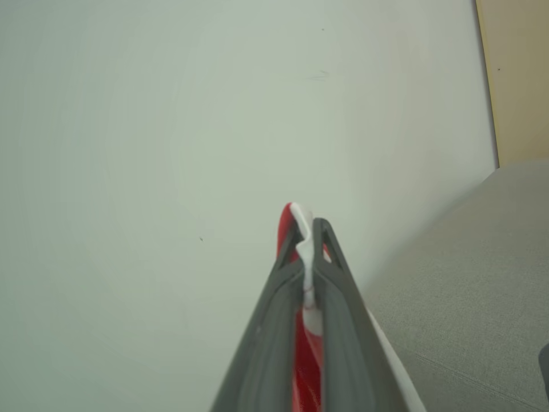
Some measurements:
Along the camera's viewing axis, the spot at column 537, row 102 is 95.7 centimeters out.
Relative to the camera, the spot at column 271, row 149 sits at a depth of 64.6 centimeters.
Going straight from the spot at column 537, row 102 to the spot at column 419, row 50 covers 54.4 centimeters.
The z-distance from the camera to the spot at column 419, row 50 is 94.4 centimeters.
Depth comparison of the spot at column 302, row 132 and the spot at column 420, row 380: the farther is the spot at column 302, row 132.
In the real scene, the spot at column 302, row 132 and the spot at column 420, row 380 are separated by 57.3 centimeters, point to point.
